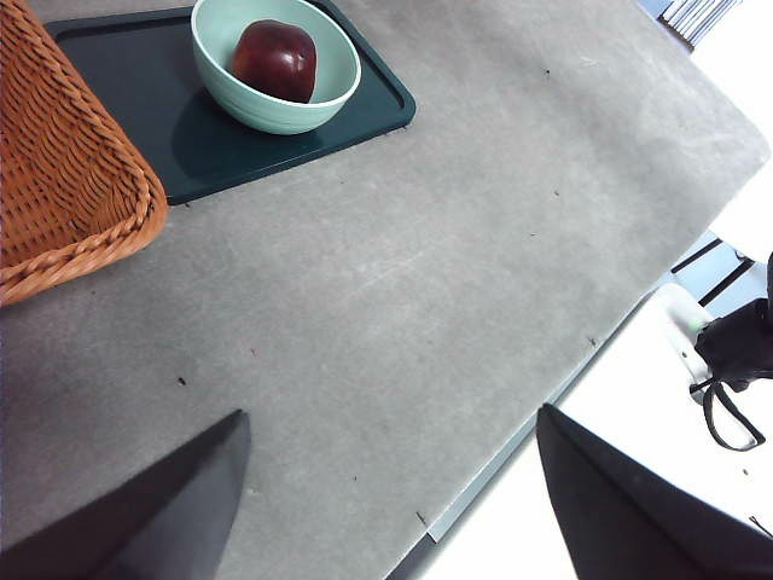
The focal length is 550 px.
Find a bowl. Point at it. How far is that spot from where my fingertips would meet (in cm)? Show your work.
Where the fingertips would meet: pixel (399, 422), depth ≈ 12.3 cm
Bowl: pixel (219, 36), depth ≈ 40.9 cm
Ahead = object depth - fingertip depth = 40.9 - 12.3 = 28.6 cm
Right of the fingertips ≈ -13.2 cm
Down from the fingertips ≈ -21.8 cm
Straight-line distance = sqrt(ahead^2 + right^2 + down^2) = sqrt(28.6^2 + (-13.2)^2 + (-21.8)^2) = 38.3 cm
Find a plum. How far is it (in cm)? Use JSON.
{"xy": [275, 58], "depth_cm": 38.4}
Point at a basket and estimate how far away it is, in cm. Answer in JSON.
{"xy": [67, 181], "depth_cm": 31.2}
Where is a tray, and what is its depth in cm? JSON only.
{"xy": [182, 134], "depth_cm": 38.7}
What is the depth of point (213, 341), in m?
0.327
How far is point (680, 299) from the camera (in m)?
0.537
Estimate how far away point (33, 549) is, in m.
0.072
